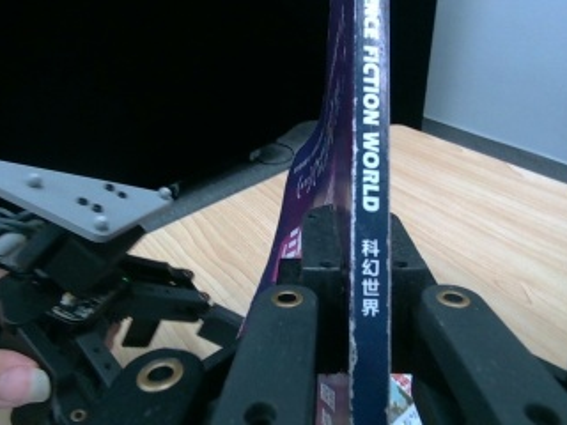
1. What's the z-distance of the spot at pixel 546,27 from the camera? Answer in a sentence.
In camera coordinates, the spot at pixel 546,27 has a depth of 120.1 cm.
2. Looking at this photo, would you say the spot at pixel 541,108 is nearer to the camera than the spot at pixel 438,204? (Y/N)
N
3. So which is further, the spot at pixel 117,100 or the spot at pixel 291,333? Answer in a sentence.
Of the spot at pixel 117,100 and the spot at pixel 291,333, the more distant from the viewpoint is the spot at pixel 117,100.
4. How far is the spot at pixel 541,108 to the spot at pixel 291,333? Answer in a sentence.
The spot at pixel 541,108 and the spot at pixel 291,333 sit about 162.2 cm from each other.
